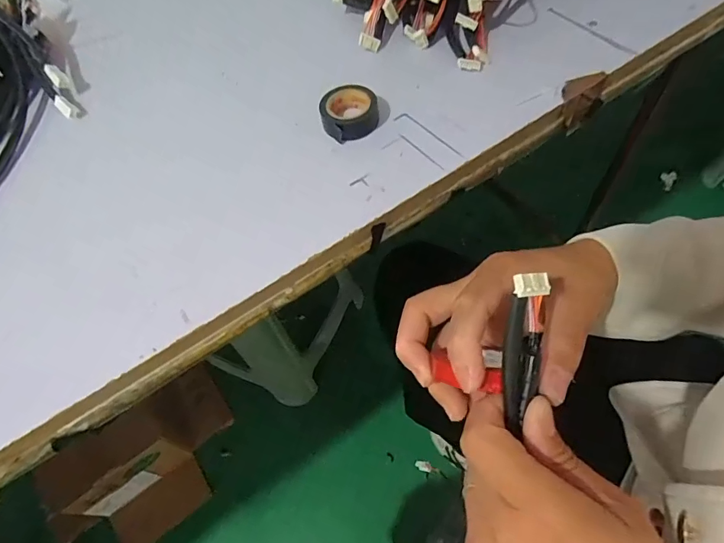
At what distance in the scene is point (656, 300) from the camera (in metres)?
0.286

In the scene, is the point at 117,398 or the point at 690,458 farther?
the point at 117,398

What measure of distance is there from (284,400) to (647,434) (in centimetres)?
82.3

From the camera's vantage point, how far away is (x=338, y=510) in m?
0.934

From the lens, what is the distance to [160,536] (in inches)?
36.35

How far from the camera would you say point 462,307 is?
223 millimetres

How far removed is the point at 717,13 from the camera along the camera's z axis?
16.02 inches

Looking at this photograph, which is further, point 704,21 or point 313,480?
point 313,480

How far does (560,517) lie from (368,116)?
0.300 m

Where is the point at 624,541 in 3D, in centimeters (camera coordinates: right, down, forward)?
(10.1, 10.4, 16.9)

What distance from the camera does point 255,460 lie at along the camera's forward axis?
102.7cm

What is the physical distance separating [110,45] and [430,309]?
1.519ft

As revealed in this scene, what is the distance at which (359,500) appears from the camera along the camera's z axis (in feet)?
3.067

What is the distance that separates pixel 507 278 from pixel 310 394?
2.755 feet

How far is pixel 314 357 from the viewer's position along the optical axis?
3.045 feet

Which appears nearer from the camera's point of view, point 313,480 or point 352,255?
point 352,255

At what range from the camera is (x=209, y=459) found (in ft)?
3.272

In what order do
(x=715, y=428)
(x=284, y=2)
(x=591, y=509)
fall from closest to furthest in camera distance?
(x=591, y=509) < (x=715, y=428) < (x=284, y=2)

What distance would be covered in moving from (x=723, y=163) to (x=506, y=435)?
4.446 ft

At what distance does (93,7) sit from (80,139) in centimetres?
20.8

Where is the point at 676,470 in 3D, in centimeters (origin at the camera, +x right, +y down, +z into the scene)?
(21.8, 13.8, 30.5)

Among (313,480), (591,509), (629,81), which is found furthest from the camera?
(313,480)

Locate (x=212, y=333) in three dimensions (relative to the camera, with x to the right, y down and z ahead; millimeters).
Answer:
(-102, 42, 301)
